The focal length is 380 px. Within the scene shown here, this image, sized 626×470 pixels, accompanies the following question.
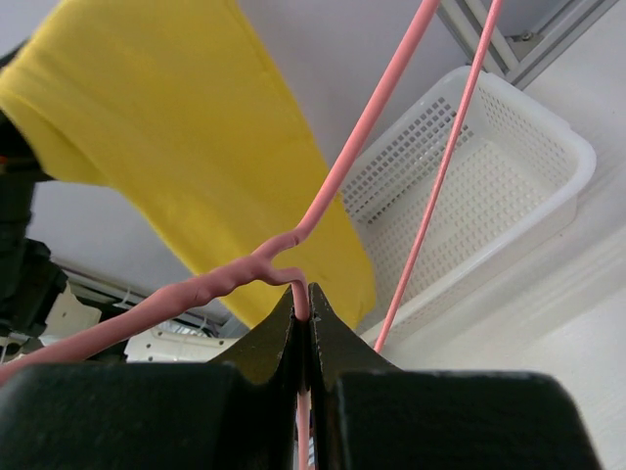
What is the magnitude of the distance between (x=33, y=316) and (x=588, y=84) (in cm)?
67.6

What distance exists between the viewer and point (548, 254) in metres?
0.423

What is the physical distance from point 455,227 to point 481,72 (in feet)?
0.644

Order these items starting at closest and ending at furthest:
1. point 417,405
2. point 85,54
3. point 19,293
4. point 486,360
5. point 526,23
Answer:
point 417,405 → point 85,54 → point 19,293 → point 486,360 → point 526,23

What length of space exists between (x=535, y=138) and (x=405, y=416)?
46.3cm

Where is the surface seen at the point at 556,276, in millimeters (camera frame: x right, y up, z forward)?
(261, -41, 408)

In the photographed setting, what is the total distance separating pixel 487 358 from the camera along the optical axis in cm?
42.3

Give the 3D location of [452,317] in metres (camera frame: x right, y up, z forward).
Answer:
(0.174, -0.099, 0.476)

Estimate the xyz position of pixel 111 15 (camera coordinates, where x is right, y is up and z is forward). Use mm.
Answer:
(-154, 171, 290)

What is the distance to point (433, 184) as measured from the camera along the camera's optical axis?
574mm

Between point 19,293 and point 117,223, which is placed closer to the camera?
point 19,293

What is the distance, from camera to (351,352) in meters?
0.082

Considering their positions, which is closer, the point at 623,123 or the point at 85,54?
the point at 85,54

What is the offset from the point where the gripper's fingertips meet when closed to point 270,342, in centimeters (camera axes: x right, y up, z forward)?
(-0.6, -0.4, -6.0)

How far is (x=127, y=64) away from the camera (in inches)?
11.69

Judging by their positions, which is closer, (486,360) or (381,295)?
(486,360)

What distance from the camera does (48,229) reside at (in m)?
0.632

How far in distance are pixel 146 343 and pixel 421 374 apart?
565 millimetres

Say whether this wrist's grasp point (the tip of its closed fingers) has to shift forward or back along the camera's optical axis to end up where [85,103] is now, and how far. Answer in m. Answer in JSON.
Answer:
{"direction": "forward", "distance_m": 0.132}

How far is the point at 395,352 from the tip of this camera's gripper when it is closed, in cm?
40.4

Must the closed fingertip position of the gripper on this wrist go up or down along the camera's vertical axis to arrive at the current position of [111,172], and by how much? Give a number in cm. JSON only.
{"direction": "up", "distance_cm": 7.0}

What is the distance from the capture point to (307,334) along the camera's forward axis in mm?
94

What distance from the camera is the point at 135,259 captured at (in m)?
0.716

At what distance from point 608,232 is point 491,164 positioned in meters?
0.174

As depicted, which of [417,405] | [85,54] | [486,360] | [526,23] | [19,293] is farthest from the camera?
[526,23]

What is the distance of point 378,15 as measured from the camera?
21.56 inches

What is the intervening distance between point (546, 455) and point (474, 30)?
21.87 inches
